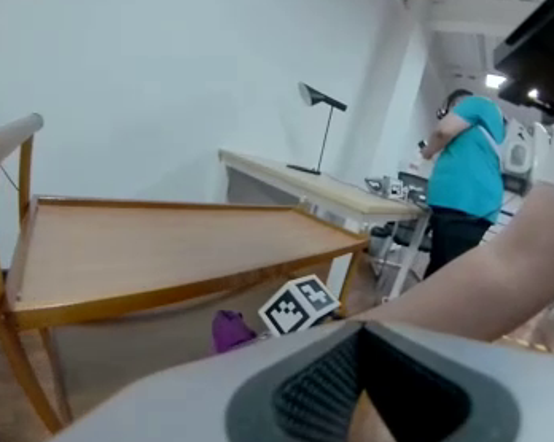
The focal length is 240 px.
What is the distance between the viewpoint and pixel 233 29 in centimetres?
103.1

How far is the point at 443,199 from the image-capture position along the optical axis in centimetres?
92.7

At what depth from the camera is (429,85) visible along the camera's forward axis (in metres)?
2.442

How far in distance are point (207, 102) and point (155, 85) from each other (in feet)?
0.863

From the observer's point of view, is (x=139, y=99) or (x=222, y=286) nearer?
(x=222, y=286)

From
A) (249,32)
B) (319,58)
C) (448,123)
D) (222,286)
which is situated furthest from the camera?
(319,58)

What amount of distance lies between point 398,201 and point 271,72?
3.310 feet

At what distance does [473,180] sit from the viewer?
810 mm

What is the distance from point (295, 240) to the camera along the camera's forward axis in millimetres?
463

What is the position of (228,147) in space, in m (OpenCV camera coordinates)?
(-0.273, -0.397, 1.303)

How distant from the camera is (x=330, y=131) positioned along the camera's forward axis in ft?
5.638

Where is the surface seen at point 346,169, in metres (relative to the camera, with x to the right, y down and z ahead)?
(0.588, -0.451, 1.982)

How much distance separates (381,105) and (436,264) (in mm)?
1409

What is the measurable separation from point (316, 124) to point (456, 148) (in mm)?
988

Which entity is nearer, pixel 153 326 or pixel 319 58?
pixel 153 326

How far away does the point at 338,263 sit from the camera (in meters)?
0.756

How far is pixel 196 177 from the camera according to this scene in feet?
4.155

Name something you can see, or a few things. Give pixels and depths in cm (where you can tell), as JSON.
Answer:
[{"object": "shelf", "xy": [150, 248], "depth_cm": 30.3}, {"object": "cloth", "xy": [231, 331]}]
